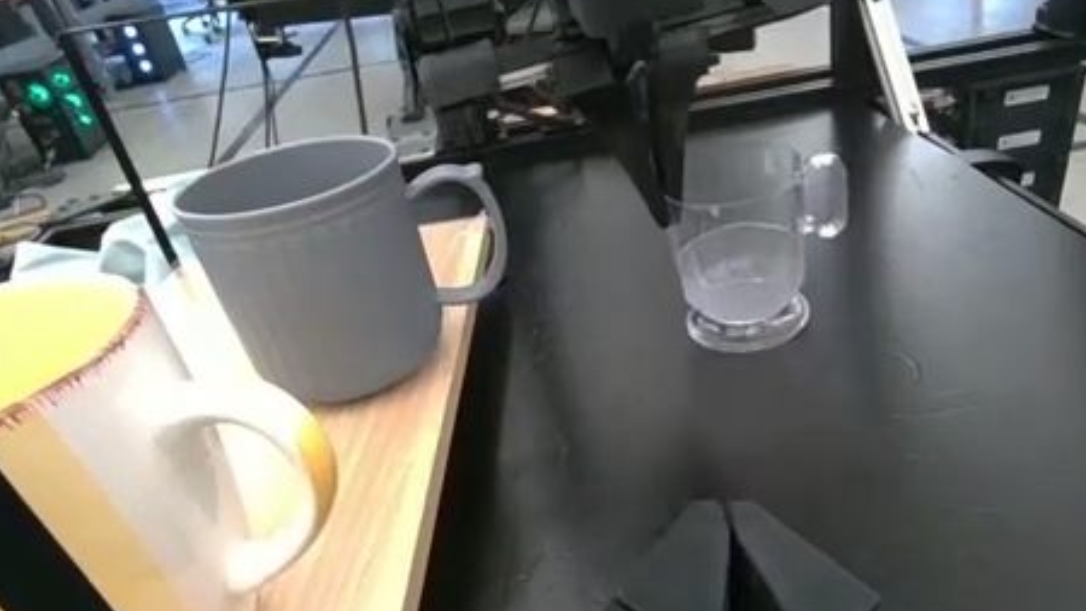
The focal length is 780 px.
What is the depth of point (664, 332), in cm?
42.8
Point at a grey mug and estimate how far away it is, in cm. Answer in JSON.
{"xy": [298, 220], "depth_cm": 28.3}
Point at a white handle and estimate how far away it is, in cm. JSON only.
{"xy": [254, 406], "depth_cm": 19.5}
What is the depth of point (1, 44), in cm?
355.4
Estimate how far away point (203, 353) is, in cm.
38.1
